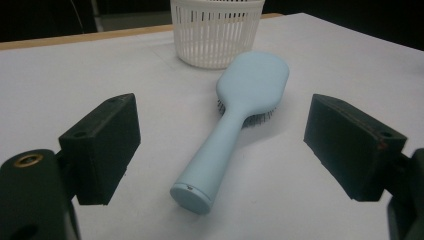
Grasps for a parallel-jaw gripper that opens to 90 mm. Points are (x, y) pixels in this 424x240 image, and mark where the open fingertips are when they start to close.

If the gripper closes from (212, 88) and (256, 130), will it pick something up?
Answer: Yes

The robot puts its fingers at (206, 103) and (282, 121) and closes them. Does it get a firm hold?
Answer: Yes

